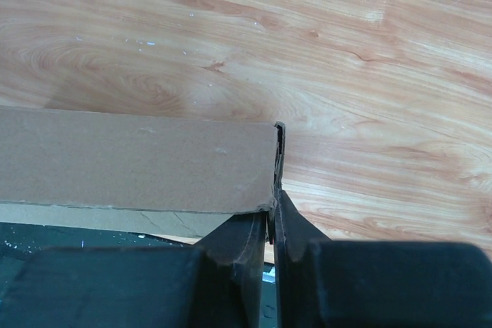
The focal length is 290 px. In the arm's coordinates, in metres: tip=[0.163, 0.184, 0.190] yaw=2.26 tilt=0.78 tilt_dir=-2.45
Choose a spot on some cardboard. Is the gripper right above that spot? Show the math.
Cardboard: pixel (146, 174)
Spot straight below the gripper: (268, 162)
Gap right in the image ≈ -0.039 m
Gap up in the image ≈ 0.018 m, ignoring height (the point only appears below the landing spot because of the viewpoint)
Image right, in the arm's axes = (cos(yaw), sin(yaw)) = (cos(2.26), sin(2.26)) = (-0.636, 0.772)
Image up, in the arm's axes = (-sin(yaw), cos(yaw)) = (-0.772, -0.636)
Move = gap right · image right + gap up · image up = -0.039 · (-0.636, 0.772) + 0.018 · (-0.772, -0.636) = (0.011, -0.042) m
Target = tip + move = (0.163, 0.184) + (0.011, -0.042) = (0.174, 0.142) m
Distance to move = √(0.011² + (-0.042)²) = 0.043 m
Lined up (within 0.02 m)? 0.043 ≥ 0.02, so no
